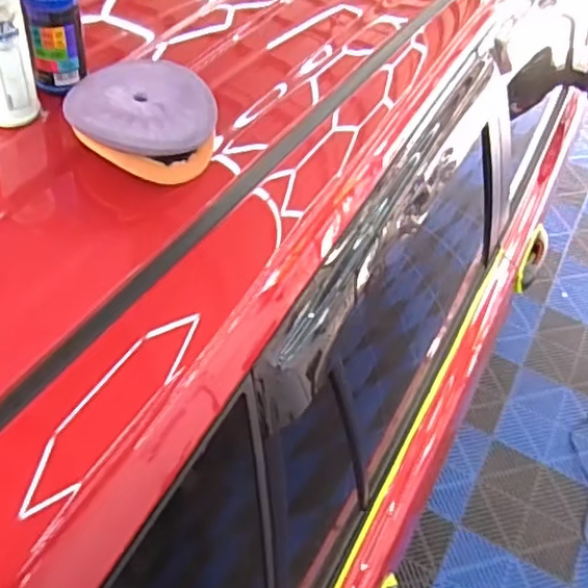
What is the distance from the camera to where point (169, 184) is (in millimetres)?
647

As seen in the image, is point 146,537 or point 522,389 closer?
point 146,537

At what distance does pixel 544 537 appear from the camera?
91.48 inches

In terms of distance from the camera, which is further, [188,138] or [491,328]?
[491,328]

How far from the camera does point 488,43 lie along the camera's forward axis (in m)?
1.12

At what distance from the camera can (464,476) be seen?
2.44 metres

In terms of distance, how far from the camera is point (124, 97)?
2.108 ft

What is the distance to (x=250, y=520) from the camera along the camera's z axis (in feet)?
2.09

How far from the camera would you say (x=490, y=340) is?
1.41 metres

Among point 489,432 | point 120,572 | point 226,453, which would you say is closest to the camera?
point 120,572

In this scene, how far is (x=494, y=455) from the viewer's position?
253.4cm

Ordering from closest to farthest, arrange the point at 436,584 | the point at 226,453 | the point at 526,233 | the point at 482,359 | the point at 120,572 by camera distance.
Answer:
1. the point at 120,572
2. the point at 226,453
3. the point at 482,359
4. the point at 526,233
5. the point at 436,584

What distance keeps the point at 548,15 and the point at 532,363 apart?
145.4 centimetres

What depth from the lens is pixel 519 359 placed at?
277.1cm

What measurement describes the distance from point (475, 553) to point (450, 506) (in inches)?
6.84

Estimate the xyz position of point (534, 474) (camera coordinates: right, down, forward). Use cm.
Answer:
(91.5, 68.5, 248.6)

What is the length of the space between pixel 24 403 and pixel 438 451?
84.2 centimetres

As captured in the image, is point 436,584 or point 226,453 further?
point 436,584

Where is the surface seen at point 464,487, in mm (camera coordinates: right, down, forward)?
(631, 715, 2411)

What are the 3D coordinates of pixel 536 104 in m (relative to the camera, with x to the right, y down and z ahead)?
(0.761, -0.594, 2.051)

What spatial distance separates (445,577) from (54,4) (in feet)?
6.86

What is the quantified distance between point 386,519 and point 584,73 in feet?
5.46

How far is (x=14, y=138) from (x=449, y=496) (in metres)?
2.09
